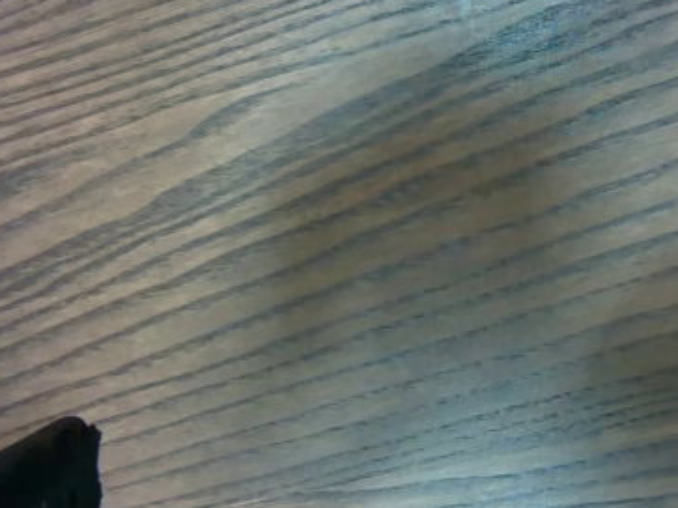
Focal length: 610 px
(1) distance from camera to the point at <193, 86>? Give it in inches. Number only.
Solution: 6.7
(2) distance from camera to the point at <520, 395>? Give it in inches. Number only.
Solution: 6.7
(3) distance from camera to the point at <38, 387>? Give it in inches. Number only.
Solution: 8.1
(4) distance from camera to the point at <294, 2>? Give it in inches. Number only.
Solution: 6.3
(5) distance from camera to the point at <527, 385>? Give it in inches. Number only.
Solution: 6.7
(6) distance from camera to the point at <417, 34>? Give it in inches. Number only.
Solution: 6.1
